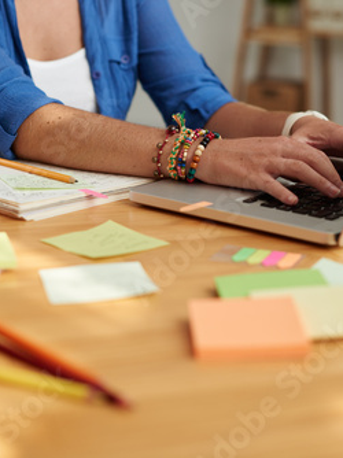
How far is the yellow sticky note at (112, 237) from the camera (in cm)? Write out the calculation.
Edge pixels: (42, 240), (167, 243)
Real span ≈ 14.8 cm
Apparent span = √((167 - 42)² + (243 - 240)²) = 125 px
Focal length ≈ 690 px
Distance from the camera = focal length × real span / apparent span = 690 × 14.8 / 125 = 81.7 cm
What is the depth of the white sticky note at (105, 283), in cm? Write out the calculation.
Edge pixels: (43, 287), (149, 277)
Real span ≈ 10.7 cm
Apparent span = √((149 - 43)² + (287 - 277)²) = 106 px
Distance from the camera = focal length × real span / apparent span = 690 × 10.7 / 106 = 69.7 cm
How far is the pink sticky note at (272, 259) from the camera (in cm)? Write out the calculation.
Edge pixels: (261, 263), (286, 253)
Real span ≈ 3.0 cm
Apparent span = √((286 - 261)² + (263 - 253)²) = 27 px
Distance from the camera = focal length × real span / apparent span = 690 × 3.0 / 27 = 76.7 cm
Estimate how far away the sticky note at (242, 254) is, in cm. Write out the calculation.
Edge pixels: (235, 261), (251, 247)
Real span ≈ 2.4 cm
Apparent span = √((251 - 235)² + (261 - 247)²) = 21 px
Distance from the camera = focal length × real span / apparent span = 690 × 2.4 / 21 = 78.9 cm
